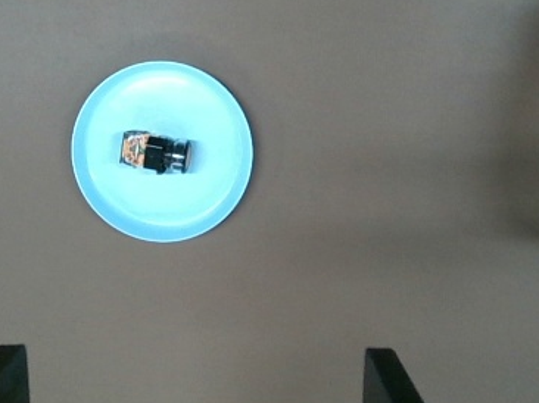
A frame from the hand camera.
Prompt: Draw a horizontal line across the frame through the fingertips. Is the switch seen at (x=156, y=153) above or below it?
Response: above

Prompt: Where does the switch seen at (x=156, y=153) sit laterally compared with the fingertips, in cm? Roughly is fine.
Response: 6 cm left

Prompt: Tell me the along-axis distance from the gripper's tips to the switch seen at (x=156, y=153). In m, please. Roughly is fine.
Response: 0.41 m

